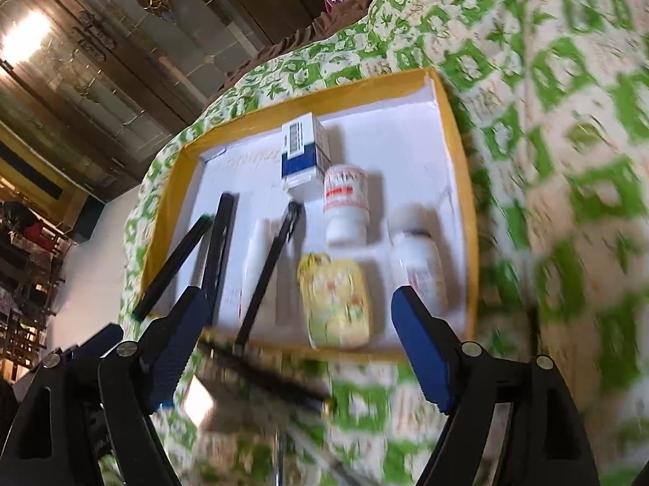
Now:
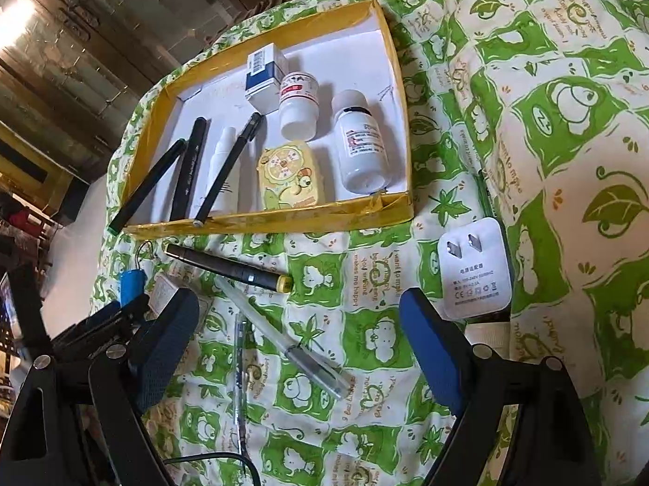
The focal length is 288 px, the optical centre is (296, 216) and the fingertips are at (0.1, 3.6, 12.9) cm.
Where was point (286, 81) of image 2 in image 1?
[333, 178]
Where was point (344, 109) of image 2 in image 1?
[403, 230]
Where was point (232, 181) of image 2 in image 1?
[269, 291]
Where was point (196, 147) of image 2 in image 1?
[223, 231]
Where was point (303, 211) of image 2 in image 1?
[353, 352]
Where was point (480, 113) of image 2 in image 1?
[555, 278]
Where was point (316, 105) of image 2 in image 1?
[367, 211]
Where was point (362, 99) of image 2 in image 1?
[422, 213]
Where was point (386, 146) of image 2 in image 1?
[445, 276]
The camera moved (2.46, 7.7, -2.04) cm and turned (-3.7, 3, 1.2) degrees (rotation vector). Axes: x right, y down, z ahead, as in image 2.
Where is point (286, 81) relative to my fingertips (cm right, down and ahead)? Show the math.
In image 1: (333, 178)
Lens distortion: too large to triangulate
Estimated depth ≈ 23.7 cm
Right of the camera ≈ -0.9 cm
Down from the camera ≈ -12.1 cm
From the fingertips = (right, down, depth) - fingertips = (-0.9, -12.1, 23.7) - (0.1, 3.6, 12.9) = (-1.0, -15.7, 10.8) cm
Between the fingers? no
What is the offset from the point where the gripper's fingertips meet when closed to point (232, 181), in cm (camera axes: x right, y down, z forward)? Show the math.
In image 1: (269, 291)
Lens distortion: small
Without the rotation = (269, 291) rotated by (3.7, -3, -1.2) degrees = (256, 273)
Disparity in y = 273 - 181 = 92 px
Pixels from centre = 273 - 216 = 57 px
Depth = (focal length · move down - pixels from centre · move ahead) / disparity = (288 · 7.7 - 57 · (-2.04)) / 92 = (2217.6 - (-116.28)) / 92 = 2333.88 / 92 = 25.4 cm
Right of the camera ≈ -5.8 cm
Down from the camera ≈ -3.1 cm
From the fingertips = (right, down, depth) - fingertips = (-5.8, -3.1, 25.4) - (0.1, 3.6, 12.9) = (-5.9, -6.7, 12.5) cm
Between the fingers? no
